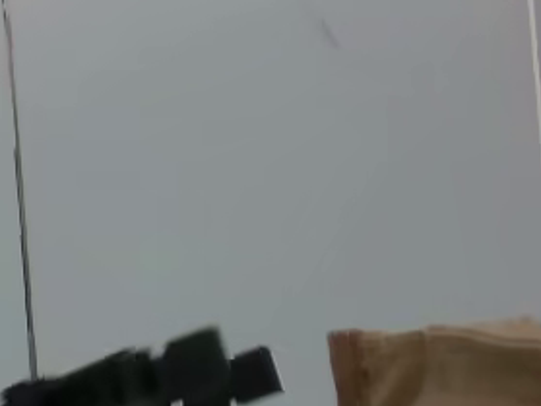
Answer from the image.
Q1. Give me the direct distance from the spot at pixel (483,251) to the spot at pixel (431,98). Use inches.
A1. 4.7

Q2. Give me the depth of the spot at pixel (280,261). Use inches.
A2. 33.4

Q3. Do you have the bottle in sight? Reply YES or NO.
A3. NO.

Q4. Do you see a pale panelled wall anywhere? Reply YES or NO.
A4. YES.

